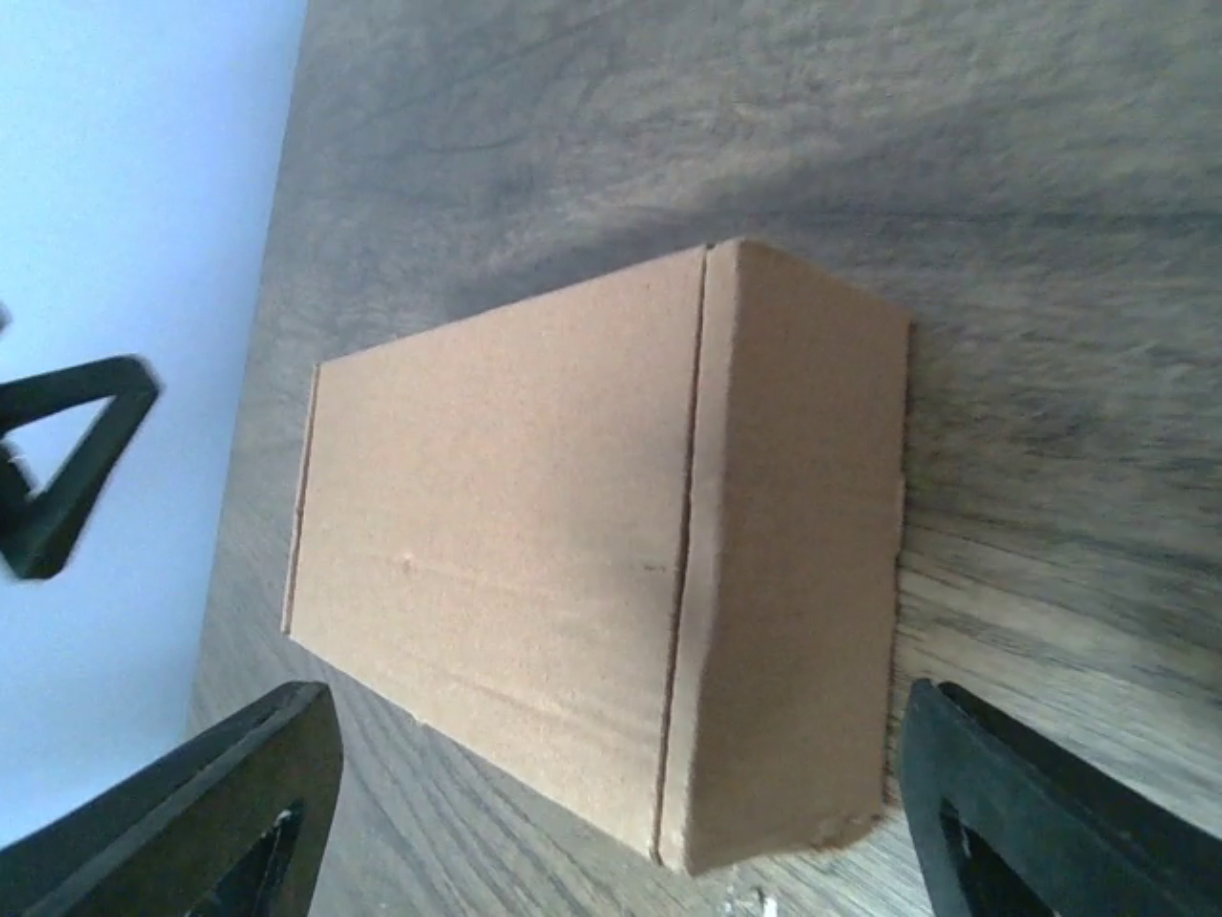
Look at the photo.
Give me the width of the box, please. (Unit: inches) 3.5in.
